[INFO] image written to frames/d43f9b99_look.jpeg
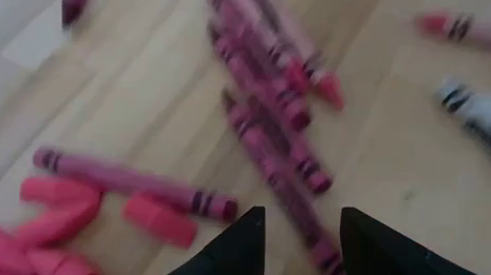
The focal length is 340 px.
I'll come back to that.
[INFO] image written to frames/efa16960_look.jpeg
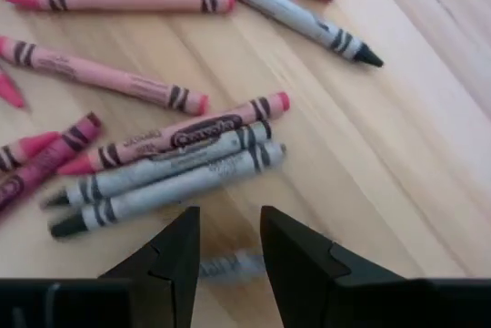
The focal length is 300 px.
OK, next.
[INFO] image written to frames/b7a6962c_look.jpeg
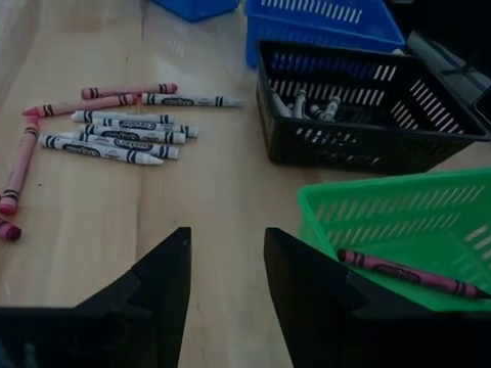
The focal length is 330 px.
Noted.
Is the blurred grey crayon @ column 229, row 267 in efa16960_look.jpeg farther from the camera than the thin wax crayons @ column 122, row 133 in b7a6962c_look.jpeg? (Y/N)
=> N
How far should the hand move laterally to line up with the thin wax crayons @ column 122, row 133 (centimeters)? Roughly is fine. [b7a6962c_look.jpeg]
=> 7 cm to the left
